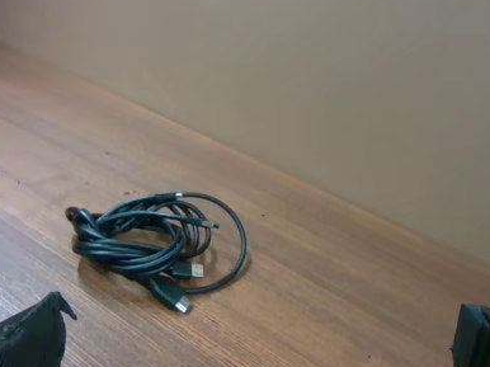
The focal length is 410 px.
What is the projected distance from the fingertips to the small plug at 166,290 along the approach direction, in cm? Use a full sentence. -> Depth-wise, along the approach, the small plug at 166,290 lies in front of the fingers by 20.1 centimeters.
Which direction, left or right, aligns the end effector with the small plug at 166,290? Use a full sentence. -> The lateral correction needed for the small plug at 166,290 is to the left.
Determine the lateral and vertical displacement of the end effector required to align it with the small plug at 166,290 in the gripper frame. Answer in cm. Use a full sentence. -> To center the small plug at 166,290 on the tool axis, the gripper moves 8.5 centimeters to the left and 16.2 centimeters down.
